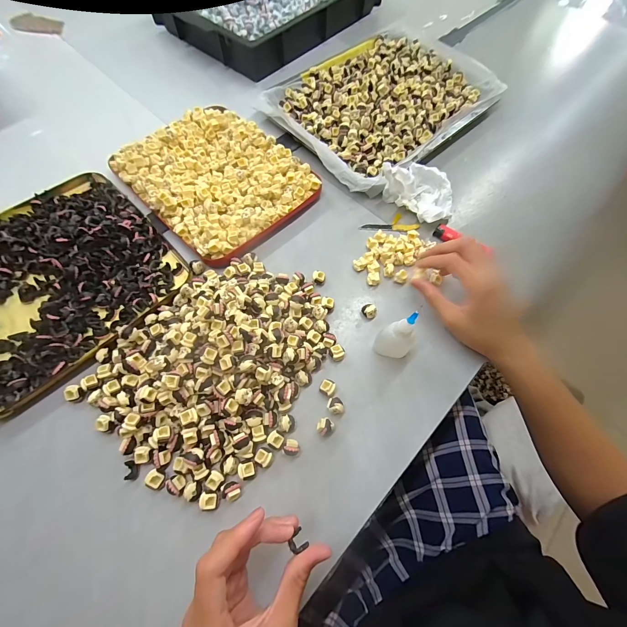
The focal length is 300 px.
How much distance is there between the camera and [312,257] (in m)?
0.386

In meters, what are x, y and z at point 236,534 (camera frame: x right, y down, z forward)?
(-0.050, 0.142, 0.196)

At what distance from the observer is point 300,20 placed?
1.731 ft

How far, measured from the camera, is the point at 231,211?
1.316ft

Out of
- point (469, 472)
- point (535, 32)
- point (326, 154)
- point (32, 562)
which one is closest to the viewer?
point (32, 562)

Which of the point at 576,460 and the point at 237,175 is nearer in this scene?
the point at 576,460

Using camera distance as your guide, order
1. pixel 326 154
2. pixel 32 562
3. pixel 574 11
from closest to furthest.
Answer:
pixel 32 562
pixel 326 154
pixel 574 11

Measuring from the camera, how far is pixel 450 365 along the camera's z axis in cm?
33.3

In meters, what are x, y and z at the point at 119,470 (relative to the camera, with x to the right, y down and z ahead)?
(-0.179, 0.145, 0.279)

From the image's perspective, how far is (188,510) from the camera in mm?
269

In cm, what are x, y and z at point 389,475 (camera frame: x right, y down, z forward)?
(7.1, 15.2, 28.4)

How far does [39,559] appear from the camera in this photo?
254 millimetres

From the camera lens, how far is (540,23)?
153.9 cm

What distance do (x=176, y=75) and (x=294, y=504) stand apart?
70.8 cm

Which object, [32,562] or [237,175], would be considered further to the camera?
[237,175]

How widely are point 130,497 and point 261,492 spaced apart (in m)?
0.117

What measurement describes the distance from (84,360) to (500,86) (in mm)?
723

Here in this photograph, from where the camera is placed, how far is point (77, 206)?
0.389 m

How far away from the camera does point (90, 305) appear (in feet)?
1.108

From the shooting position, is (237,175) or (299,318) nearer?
(299,318)

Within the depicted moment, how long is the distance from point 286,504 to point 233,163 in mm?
432

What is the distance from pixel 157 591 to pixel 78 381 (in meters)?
0.200

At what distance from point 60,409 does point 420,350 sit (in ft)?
1.224
